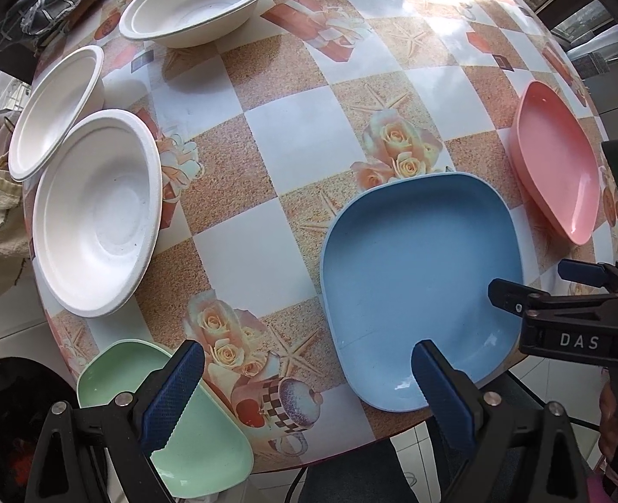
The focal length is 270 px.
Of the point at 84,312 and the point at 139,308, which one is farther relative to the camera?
the point at 139,308

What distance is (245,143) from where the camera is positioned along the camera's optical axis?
0.226m

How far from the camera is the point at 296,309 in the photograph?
0.228m

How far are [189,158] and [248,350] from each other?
0.190 meters

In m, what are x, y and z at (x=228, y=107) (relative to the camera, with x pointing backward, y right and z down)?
(-0.225, -0.078, -0.143)

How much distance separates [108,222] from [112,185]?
38mm

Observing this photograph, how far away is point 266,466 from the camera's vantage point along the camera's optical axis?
9.10 inches

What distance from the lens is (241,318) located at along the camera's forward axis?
0.747 ft

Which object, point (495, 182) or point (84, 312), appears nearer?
point (84, 312)

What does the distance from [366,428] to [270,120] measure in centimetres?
32.6

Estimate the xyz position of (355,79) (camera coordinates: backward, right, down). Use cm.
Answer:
(-22.6, 4.7, -17.5)

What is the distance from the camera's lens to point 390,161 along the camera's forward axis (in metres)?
0.228

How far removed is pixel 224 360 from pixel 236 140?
0.207 m

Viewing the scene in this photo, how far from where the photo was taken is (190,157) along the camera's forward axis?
225mm

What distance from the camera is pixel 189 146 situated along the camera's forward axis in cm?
22.5

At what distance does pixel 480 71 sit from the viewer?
0.226 metres

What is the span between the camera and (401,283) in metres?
0.219

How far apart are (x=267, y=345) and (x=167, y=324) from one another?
0.336ft

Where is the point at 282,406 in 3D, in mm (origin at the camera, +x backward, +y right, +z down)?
(-231, -27, 154)

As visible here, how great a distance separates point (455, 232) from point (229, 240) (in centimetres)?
20.6
